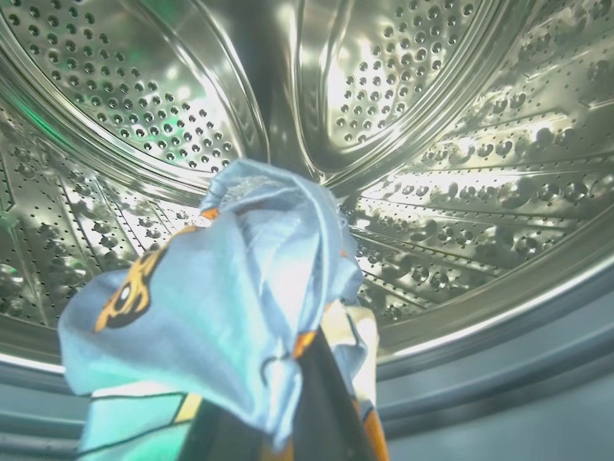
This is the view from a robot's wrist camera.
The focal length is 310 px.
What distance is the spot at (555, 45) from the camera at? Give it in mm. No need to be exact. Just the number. 255
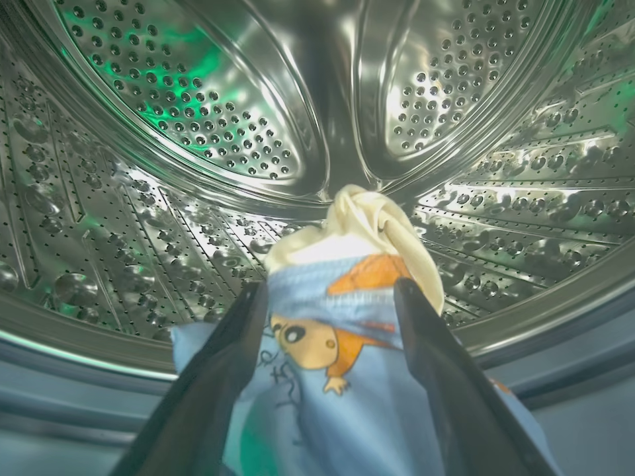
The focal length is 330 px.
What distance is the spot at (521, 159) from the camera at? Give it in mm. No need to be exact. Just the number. 311
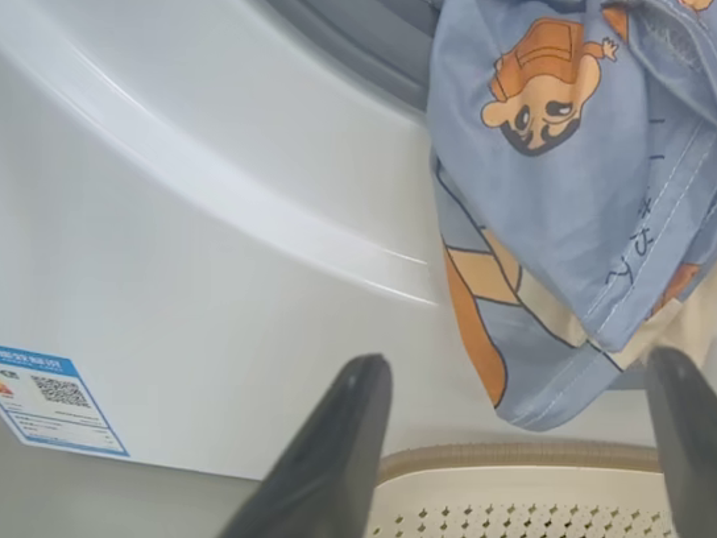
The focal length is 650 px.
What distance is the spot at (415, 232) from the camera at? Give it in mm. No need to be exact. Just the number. 282
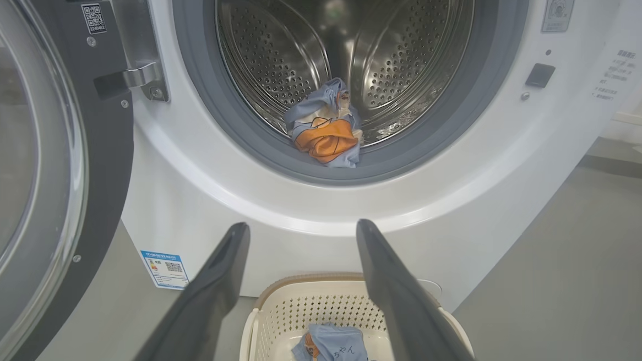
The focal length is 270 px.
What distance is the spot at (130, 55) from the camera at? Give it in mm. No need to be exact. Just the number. 260
